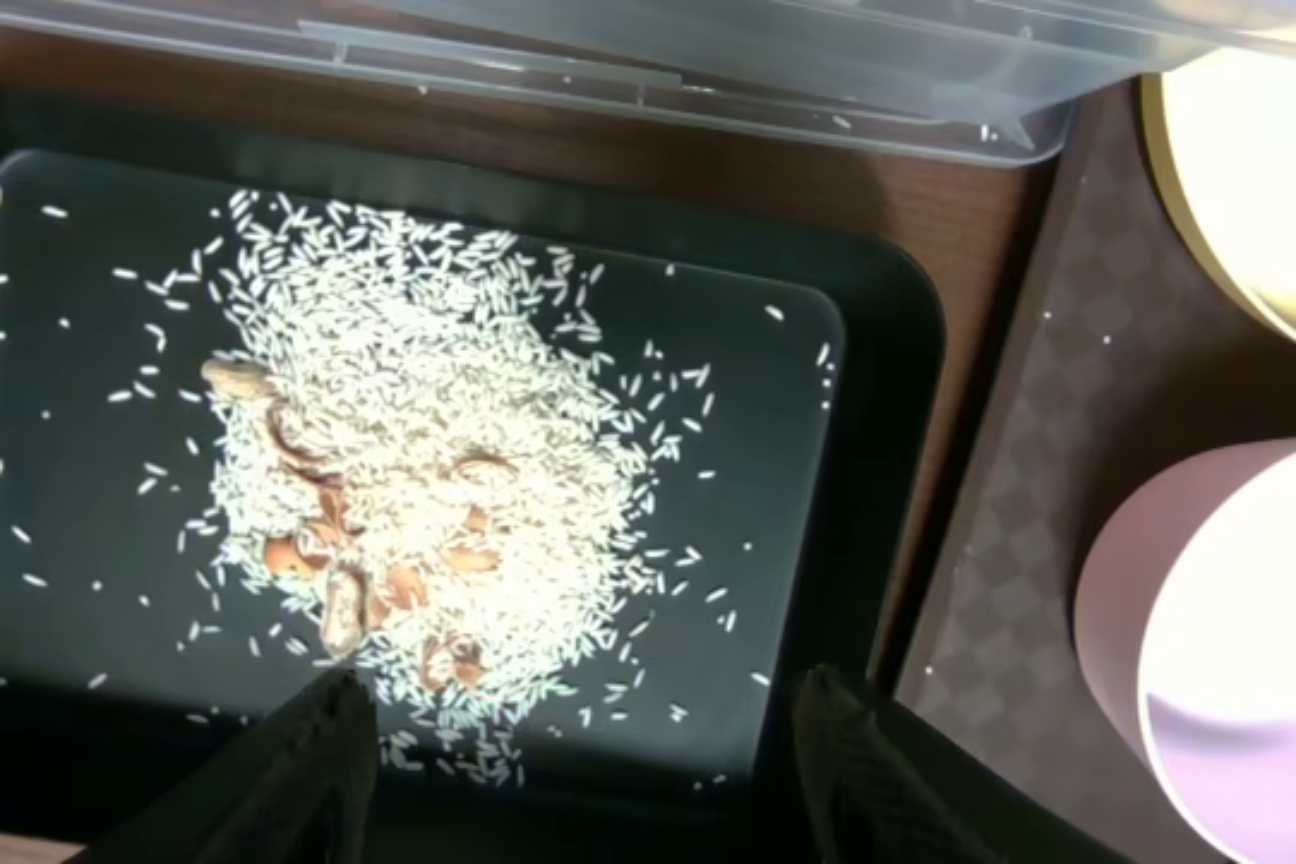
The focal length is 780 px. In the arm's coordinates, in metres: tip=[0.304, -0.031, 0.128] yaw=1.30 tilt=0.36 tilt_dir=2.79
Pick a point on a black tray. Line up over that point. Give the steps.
Black tray: at (34, 759)
Where the gripper would land: (560, 506)
Offset right in the image ≈ -0.152 m
Offset up in the image ≈ -0.074 m
Image right, in the arm's axes = (cos(yaw), sin(yaw)) = (cos(1.30), sin(1.30)) = (0.267, 0.964)
Image up, in the arm's axes = (-sin(yaw), cos(yaw)) = (-0.964, 0.267)
Move = offset right × image right + offset up × image up = -0.152 × (0.267, 0.964) + (-0.074) × (-0.964, 0.267) = (0.031, -0.166) m
Goal = tip + move = (0.304, -0.031) + (0.031, -0.166) = (0.335, -0.197) m
Distance to move = √(0.031² + (-0.166)²) = 0.169 m
Already lined up (within 0.02 m)? 0.169 ≥ 0.02, so no
